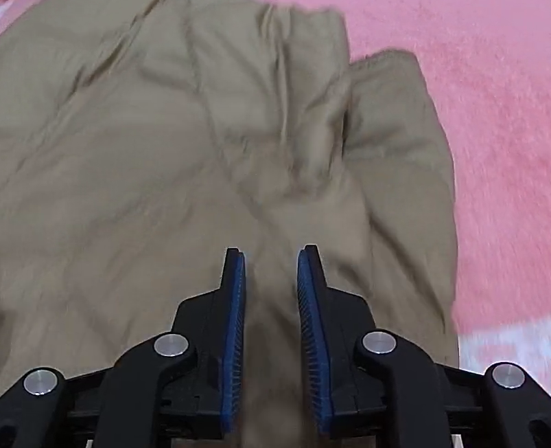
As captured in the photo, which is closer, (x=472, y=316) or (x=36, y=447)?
(x=36, y=447)

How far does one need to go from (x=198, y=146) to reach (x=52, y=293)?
79 millimetres

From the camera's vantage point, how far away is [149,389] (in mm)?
67

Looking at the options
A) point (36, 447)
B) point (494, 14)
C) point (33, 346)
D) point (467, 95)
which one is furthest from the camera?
point (494, 14)

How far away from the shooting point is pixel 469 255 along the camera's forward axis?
0.591ft

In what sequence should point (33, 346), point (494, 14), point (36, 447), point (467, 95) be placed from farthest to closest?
point (494, 14) > point (467, 95) > point (33, 346) > point (36, 447)

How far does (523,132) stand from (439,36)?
99 millimetres

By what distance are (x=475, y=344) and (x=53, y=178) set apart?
0.619ft

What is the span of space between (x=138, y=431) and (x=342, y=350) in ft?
0.135

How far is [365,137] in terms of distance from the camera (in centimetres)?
18.5

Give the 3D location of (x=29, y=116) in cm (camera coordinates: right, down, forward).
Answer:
(-11.8, -4.8, 17.4)

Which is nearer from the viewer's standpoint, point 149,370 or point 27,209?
point 149,370

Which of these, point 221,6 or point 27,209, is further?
point 221,6

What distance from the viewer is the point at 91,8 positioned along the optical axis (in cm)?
19.7

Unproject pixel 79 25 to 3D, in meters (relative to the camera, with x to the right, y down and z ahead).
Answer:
(-0.107, -0.104, 0.193)

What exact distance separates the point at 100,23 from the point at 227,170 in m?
0.118

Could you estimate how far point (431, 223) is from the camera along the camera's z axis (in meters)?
0.158

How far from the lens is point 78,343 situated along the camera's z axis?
125 millimetres

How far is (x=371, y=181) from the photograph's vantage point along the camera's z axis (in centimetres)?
17.0

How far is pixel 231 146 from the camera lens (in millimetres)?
162

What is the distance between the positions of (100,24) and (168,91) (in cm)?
6.7

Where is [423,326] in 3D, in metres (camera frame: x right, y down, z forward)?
(0.050, 0.036, 0.137)

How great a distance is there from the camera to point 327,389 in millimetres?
72
